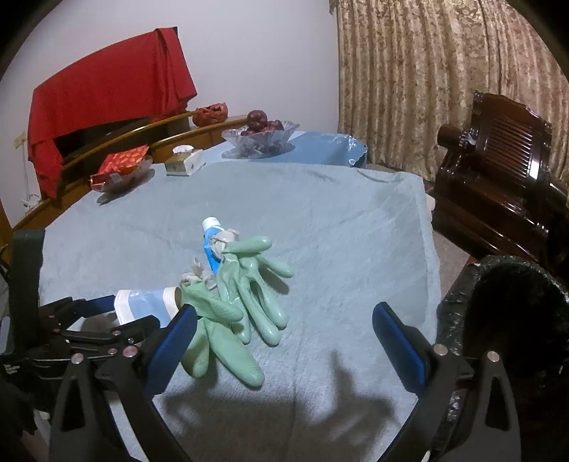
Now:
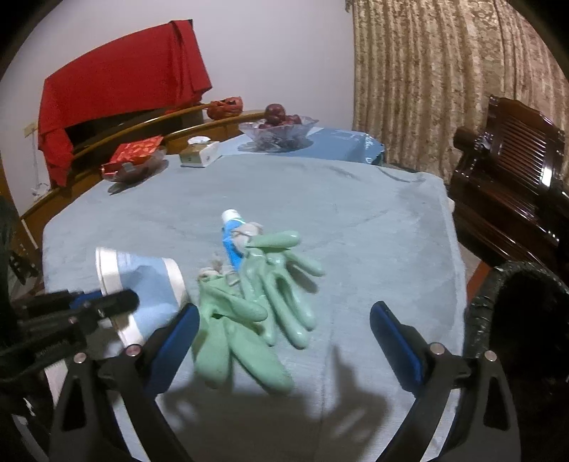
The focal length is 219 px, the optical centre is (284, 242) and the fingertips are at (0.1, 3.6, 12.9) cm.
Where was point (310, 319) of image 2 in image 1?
[281, 319]
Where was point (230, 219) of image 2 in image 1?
[210, 227]
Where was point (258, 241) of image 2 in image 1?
[232, 247]
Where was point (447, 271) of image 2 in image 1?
[419, 269]
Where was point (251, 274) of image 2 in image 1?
[226, 278]
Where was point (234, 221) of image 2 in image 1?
[214, 229]
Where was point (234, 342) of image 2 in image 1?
[212, 340]
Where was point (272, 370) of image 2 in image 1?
[247, 366]
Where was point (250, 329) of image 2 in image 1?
[227, 329]
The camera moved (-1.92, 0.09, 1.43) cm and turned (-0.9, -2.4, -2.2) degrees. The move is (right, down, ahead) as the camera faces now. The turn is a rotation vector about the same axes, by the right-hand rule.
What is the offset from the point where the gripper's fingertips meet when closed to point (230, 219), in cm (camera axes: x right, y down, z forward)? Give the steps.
Match in image 1: (210, 227)
Lens distortion: small
With the camera's turn undone = (210, 227) rotated by (0.9, 2.4, 2.2) degrees = (221, 221)
Disparity in x = 221 - 230 = -9 px, too small to triangulate
Estimated depth ~ 29.2 cm
Right of the camera ~ -7.5 cm
Down from the camera ~ -3.1 cm
Offset = (right, down, depth) - fingertips = (-7.5, -3.1, 29.2) - (0.1, 3.6, 12.9) = (-7.6, -6.7, 16.3) cm
Is that point where the fingertips would close? no
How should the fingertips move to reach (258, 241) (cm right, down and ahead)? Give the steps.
Match in image 1: (232, 247)
Lens distortion: too large to triangulate
Estimated depth ~ 21.8 cm
Right of the camera = (x - centre x) * depth / focal length = (258 - 284) * 21.8 / 219 = -2.6 cm
Down from the camera = (y - centre y) * depth / focal length = (241 - 242) * 21.8 / 219 = -0.1 cm
Offset = (right, down, depth) - fingertips = (-2.6, -0.1, 21.8) - (0.1, 3.6, 12.9) = (-2.7, -3.7, 8.9) cm
Is that point where the fingertips would close? no
